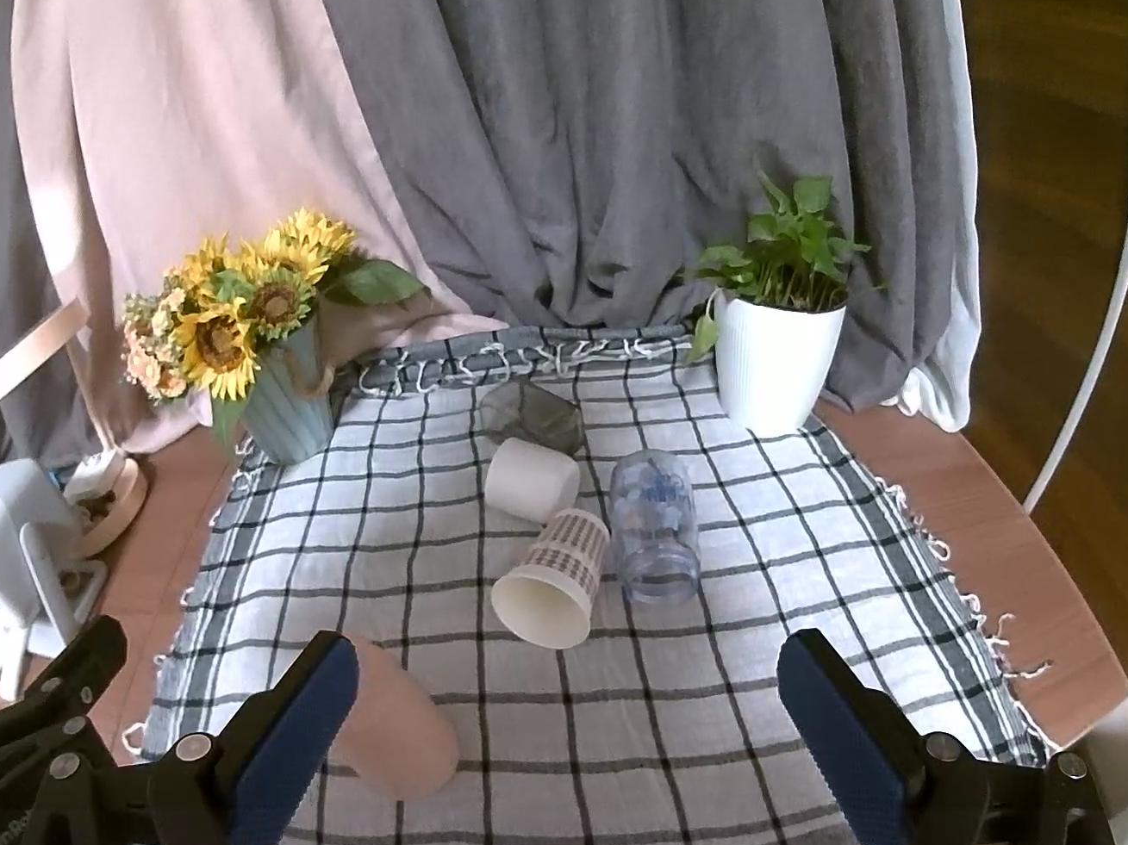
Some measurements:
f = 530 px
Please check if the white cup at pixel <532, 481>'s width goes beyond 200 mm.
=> No.
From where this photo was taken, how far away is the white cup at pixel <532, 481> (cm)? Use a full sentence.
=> The camera sees the white cup at pixel <532, 481> at a depth of 44.7 cm.
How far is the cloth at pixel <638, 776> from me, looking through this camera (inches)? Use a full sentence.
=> Along the camera's viewing axis, the cloth at pixel <638, 776> is 12.0 in out.
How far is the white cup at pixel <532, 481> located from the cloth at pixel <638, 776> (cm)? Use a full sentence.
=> Measured in 3D, the distance from the white cup at pixel <532, 481> to the cloth at pixel <638, 776> is 25.0 cm.
